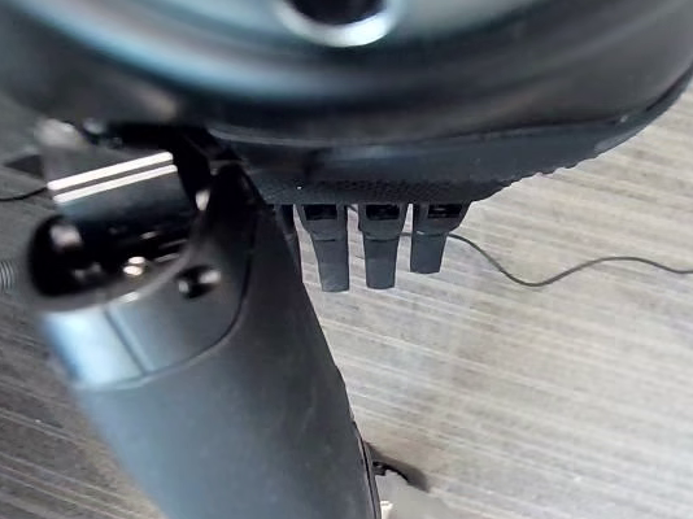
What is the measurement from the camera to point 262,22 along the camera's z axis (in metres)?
0.043

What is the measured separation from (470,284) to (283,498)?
57.4 centimetres

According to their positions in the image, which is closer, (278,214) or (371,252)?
(278,214)

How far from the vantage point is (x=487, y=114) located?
0.181 ft

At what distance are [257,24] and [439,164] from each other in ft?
0.122

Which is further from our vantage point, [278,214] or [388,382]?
[388,382]

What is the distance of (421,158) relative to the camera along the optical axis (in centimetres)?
6.7

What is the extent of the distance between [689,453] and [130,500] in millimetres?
822

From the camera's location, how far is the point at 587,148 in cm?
6.8

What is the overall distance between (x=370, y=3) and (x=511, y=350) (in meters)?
0.611

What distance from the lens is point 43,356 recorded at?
26.12 inches

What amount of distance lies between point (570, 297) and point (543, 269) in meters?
0.057

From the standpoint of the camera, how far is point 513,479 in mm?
550

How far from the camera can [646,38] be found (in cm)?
5.1

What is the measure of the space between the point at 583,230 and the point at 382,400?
1.335 feet

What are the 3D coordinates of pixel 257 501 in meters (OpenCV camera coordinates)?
(-0.014, 0.038, 0.063)

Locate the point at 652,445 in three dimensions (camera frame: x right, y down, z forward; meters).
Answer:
(0.426, 0.260, 0.528)

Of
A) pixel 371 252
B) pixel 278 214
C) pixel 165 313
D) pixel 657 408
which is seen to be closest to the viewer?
pixel 165 313

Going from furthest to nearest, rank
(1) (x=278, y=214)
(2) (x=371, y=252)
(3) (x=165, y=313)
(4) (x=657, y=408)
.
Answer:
(4) (x=657, y=408) > (2) (x=371, y=252) > (1) (x=278, y=214) > (3) (x=165, y=313)

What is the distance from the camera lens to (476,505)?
0.554 metres

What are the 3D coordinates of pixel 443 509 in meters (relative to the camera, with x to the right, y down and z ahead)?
(0.139, 0.359, 0.560)

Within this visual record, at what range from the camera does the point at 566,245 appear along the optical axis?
590 millimetres

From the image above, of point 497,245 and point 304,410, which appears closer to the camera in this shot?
point 304,410
